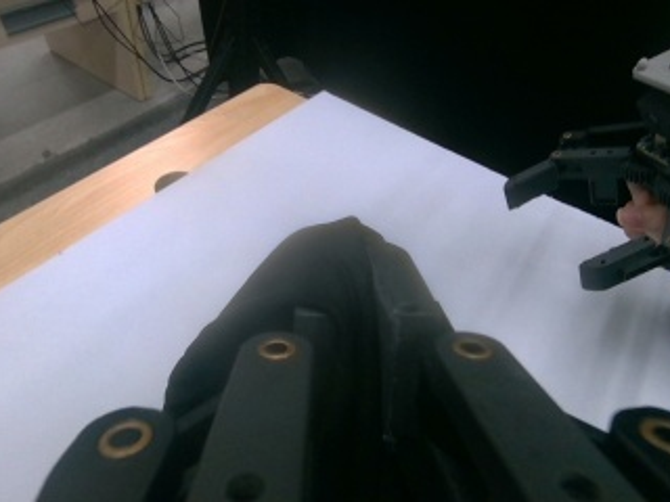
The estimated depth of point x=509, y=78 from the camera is 1121 mm.
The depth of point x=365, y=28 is 1320 mm.
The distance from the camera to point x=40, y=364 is 323 mm.
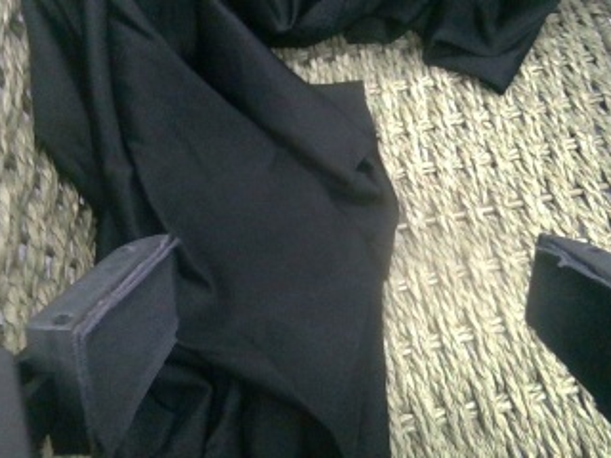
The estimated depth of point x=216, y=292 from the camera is 146 mm.
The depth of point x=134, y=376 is 75 mm.
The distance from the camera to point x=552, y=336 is 85 mm.
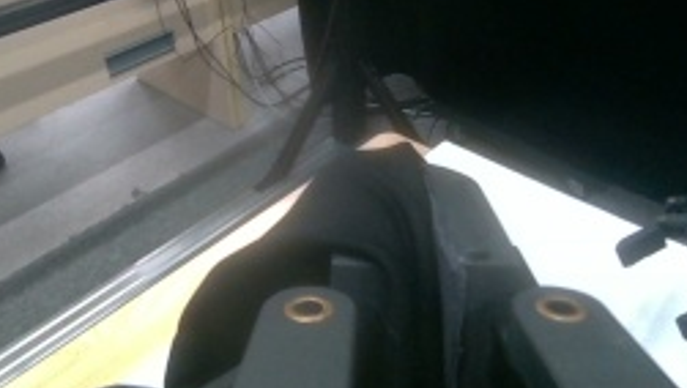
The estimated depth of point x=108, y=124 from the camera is 2032 mm.
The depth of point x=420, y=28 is 1713 mm.
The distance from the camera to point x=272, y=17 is 1928 mm.
